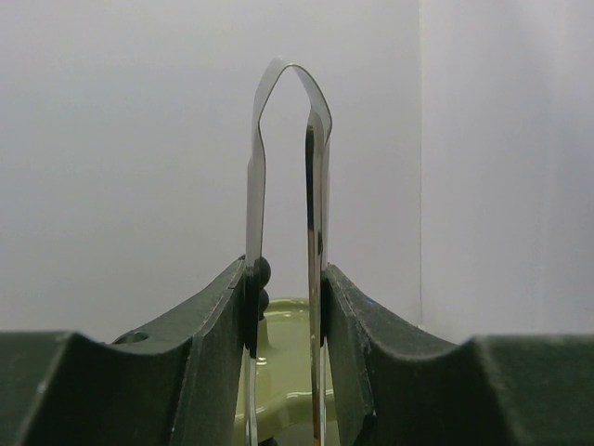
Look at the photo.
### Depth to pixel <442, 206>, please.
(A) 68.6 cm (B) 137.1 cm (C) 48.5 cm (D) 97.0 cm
A

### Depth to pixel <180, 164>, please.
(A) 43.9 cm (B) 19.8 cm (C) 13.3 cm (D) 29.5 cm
A

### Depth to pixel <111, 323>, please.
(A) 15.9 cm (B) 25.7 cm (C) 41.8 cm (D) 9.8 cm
C

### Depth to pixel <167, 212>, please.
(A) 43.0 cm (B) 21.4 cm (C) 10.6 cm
A

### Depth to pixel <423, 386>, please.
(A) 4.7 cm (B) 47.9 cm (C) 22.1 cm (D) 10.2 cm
A

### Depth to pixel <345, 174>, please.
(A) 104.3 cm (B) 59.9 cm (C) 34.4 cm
B

